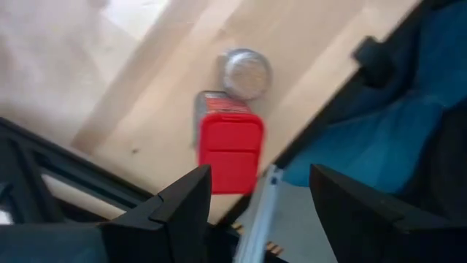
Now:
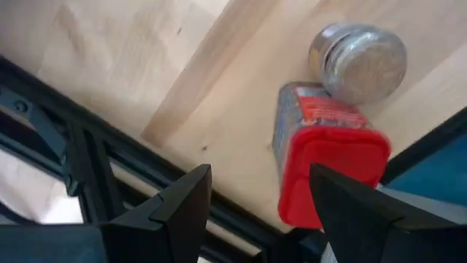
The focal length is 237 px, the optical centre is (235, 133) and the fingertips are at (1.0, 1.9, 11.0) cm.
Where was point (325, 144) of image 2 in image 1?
[222, 124]
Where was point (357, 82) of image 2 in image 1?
[241, 83]
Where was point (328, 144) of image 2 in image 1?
[224, 124]
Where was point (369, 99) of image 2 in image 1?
[251, 96]
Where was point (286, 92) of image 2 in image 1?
[199, 98]
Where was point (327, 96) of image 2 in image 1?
[227, 97]
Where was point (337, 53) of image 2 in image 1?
[227, 65]
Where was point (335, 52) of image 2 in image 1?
[226, 64]
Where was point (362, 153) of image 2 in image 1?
[247, 129]
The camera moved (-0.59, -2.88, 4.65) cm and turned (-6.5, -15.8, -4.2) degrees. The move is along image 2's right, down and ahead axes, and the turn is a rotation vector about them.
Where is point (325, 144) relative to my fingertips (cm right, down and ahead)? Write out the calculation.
In image 1: (222, 124)
Lens distortion: small
Corrected for the turn = (222, 124) rotated by (6.5, 15.8, 4.2) degrees = (290, 98)
Shift in y = 98 - 144 = -46 px
Pixels from centre = 98 - 133 = -35 px
Depth = (focal length × move down - pixels from centre × move ahead) / shift = (237 × (-2.88) - (-35) × 4.65) / (-46) = (-682.56 - (-162.75)) / (-46) = -519.81 / (-46) = 11.3 cm
Right of the camera = (x - centre x) × depth / focal length = (325 - 235) × 11.3 / 237 = 4.3 cm
Down from the camera = (y - centre y) × depth / focal length = (144 - 133) × 11.3 / 237 = 0.5 cm
From the fingertips = (right, down, depth) - fingertips = (4.3, 0.5, 11.3) - (1.0, 1.9, 11.0) = (3.3, -1.4, 0.3) cm
Would closing now pinch that exact spot? maybe
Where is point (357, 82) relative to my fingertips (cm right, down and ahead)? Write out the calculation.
In image 1: (241, 83)
Lens distortion: small
Corrected for the turn = (241, 83) rotated by (6.5, 15.8, 4.2) degrees = (315, 54)
Shift in x = 315 - 357 = -42 px
Pixels from centre = 315 - 235 = 80 px
Depth = (focal length × move right - pixels from centre × move ahead) / shift = (237 × (-0.59) - 80 × 4.65) / (-42) = (-139.83 - 372) / (-42) = -511.83 / (-42) = 12.2 cm
Right of the camera = (x - centre x) × depth / focal length = (357 - 235) × 12.2 / 237 = 6.3 cm
Down from the camera = (y - centre y) × depth / focal length = (82 - 133) × 12.2 / 237 = -2.6 cm
From the fingertips = (right, down, depth) - fingertips = (6.3, -2.6, 12.2) - (1.0, 1.9, 11.0) = (5.3, -4.5, 1.2) cm
Would closing now pinch that exact spot? no
